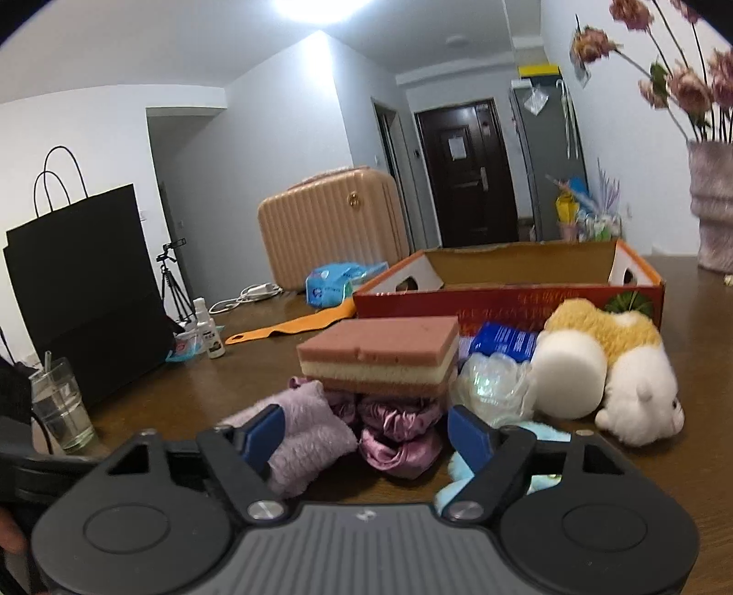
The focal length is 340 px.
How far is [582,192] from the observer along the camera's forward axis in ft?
7.202

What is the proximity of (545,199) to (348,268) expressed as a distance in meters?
2.740

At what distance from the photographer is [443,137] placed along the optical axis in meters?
4.161

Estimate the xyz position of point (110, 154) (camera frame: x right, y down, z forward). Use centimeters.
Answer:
(-212.2, -144.7, 189.7)

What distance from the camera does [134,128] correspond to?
2.038 meters

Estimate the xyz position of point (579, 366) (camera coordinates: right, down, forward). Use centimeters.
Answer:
(13.5, 2.4, 18.8)

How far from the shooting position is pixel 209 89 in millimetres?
2697

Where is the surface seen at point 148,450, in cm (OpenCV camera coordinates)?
(-5.7, 3.1, 7.1)

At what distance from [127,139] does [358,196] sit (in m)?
2.830

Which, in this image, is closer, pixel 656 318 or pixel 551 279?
pixel 656 318

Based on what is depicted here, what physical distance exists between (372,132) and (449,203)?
6.009 feet

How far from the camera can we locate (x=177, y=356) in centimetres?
50.6

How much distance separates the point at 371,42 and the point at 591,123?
241.6cm

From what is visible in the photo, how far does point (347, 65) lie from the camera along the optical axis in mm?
2628

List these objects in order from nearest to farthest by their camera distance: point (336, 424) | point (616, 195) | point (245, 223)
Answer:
point (336, 424), point (616, 195), point (245, 223)

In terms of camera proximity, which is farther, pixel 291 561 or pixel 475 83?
pixel 475 83

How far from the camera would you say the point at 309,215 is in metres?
0.670

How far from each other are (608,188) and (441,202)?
3047 mm

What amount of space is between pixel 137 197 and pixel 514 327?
3.049 meters

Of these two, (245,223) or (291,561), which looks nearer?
(291,561)

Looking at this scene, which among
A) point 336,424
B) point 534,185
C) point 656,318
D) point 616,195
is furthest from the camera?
point 534,185

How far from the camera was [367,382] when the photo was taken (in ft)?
0.705

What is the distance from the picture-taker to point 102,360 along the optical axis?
0.414m
